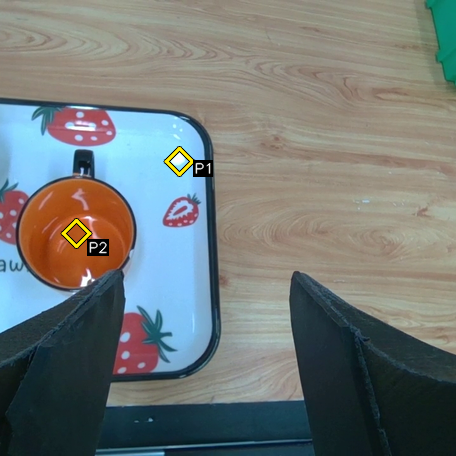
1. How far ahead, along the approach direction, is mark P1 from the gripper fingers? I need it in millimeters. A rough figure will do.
252mm
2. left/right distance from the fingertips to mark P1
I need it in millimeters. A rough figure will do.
Left 33mm
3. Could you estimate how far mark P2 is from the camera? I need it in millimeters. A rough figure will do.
383mm
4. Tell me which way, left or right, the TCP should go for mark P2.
Left
